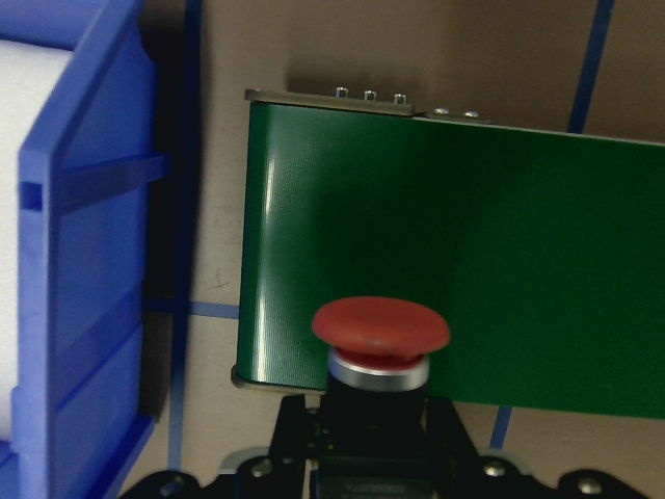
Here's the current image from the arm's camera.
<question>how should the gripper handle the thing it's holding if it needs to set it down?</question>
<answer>keep a steady grip on the dark lower part and lower it gently, without pressing on the top.</answer>
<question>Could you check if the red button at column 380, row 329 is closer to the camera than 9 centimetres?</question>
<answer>Nope.</answer>
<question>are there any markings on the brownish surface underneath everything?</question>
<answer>yeah, it has blue lines running across it in different directions.</answer>
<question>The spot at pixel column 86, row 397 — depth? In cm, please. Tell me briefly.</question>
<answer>25.5 centimetres.</answer>
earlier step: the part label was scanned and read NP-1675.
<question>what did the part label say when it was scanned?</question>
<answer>it read NP-1675.</answer>
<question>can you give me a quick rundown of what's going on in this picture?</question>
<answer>a gripper at the bottom is holding a red mushroom-shaped button with a silver ring, over or near a green conveyor-like surface. there's a blue plastic bin with something white in it on the left. the surface underneath is brownish with blue lines on it.</answer>
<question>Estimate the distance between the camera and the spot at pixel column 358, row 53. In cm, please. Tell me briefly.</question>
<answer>28.9 centimetres, roughly.</answer>
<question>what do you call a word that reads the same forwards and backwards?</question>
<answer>a palindrome</answer>
